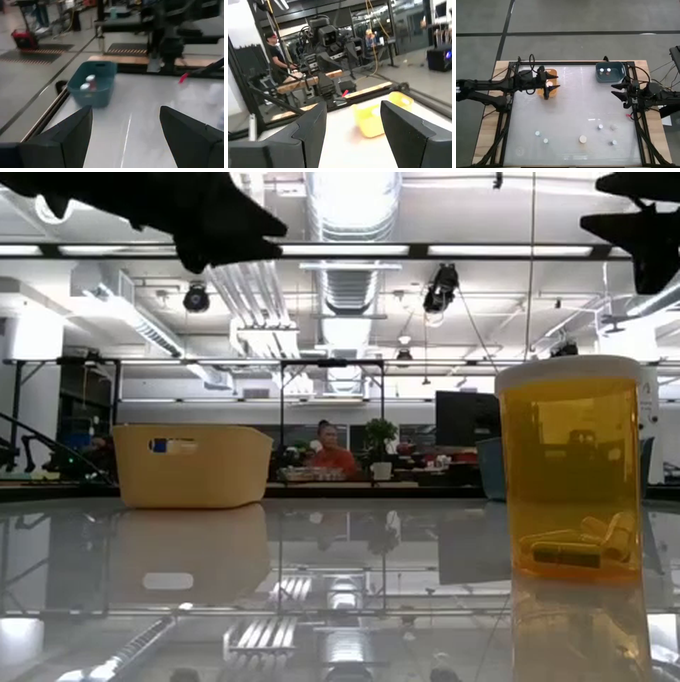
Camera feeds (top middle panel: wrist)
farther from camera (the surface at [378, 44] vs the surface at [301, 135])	the surface at [378, 44]
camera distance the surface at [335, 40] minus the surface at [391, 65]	-4.43 m
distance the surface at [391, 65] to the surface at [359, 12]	1.91 m
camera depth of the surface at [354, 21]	4.54 m
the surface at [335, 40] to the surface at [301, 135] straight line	0.41 m
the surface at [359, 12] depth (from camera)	4.48 m
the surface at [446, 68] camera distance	3.12 m
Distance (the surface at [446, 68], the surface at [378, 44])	1.91 m
